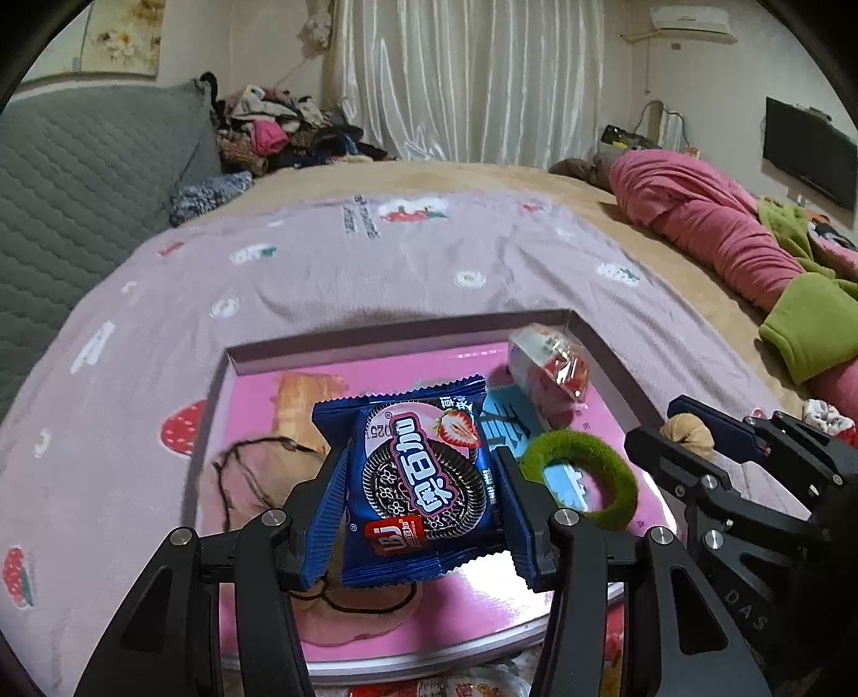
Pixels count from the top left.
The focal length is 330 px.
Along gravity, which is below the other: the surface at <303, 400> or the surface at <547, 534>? The surface at <303, 400>
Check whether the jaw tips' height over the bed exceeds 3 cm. Yes
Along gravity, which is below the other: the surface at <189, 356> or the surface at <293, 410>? The surface at <189, 356>
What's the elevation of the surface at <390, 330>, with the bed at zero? 1.6 cm
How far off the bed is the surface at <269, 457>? 5.4 cm
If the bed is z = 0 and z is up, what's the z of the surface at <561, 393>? 3.3 cm
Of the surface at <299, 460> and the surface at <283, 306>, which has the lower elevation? The surface at <283, 306>
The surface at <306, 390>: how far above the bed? 2.0 cm
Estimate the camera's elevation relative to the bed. 17.6 cm
